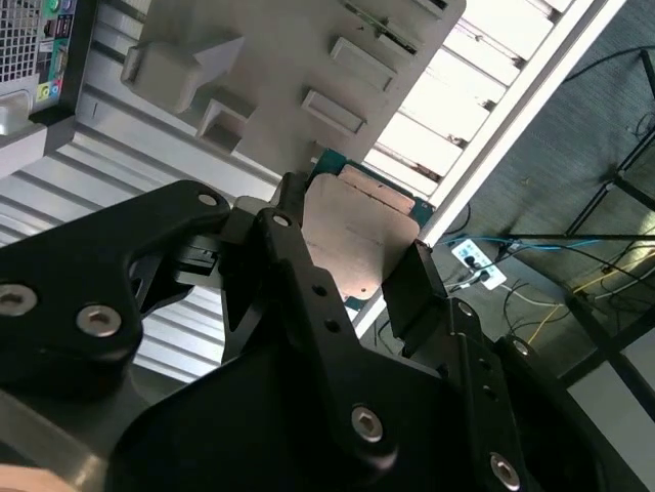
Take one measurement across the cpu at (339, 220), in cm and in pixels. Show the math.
Real size ≈ 4.4 cm
Opposite edges: (305, 195), (397, 264)
Apparent size = √((397 − 305)² + (264 − 195)²) = 115 px
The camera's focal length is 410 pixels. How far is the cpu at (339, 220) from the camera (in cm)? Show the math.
Distance from the camera = focal length × real size / apparent size = 410 × 4.4 / 115 = 15.7 cm
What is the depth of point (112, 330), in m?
0.062
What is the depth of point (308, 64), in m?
0.339
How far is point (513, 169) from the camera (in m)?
1.221
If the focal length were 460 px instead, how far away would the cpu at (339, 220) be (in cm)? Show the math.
Distance from the camera = focal length × real size / apparent size = 460 × 4.4 / 115 = 17.6 cm
